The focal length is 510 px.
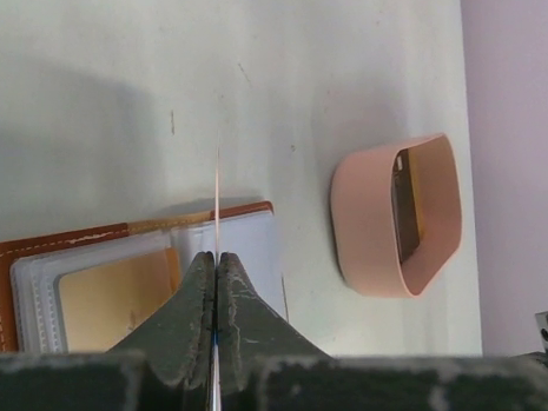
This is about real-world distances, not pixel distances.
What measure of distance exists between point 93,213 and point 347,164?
0.201 metres

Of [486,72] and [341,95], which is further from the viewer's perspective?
[486,72]

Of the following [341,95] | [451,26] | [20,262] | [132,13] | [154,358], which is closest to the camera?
[154,358]

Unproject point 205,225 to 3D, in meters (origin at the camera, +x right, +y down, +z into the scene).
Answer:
(-0.030, 0.009, 0.220)

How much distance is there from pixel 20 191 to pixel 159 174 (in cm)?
6.3

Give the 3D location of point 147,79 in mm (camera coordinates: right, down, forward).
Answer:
(-52, -52, 203)

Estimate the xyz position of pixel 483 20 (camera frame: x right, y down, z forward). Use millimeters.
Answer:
(325, -290, 825)

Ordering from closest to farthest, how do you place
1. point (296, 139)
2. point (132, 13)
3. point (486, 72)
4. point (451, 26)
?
point (132, 13) → point (296, 139) → point (451, 26) → point (486, 72)

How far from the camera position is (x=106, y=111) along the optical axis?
0.183m

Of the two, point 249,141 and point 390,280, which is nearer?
point 249,141

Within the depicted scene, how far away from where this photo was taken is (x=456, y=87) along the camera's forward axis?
70.7cm

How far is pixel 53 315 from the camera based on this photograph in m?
0.144

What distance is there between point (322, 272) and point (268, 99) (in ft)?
0.373

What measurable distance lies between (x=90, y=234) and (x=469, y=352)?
59.7 cm

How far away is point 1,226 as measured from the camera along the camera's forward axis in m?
0.144

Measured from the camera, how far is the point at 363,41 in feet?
1.385

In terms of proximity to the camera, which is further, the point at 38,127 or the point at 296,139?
the point at 296,139

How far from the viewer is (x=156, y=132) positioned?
0.670 feet

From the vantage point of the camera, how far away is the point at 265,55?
285mm

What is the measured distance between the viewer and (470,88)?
826mm

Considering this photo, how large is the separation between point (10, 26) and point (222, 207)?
120 millimetres

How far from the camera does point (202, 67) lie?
0.769 feet

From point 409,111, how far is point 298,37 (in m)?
0.226
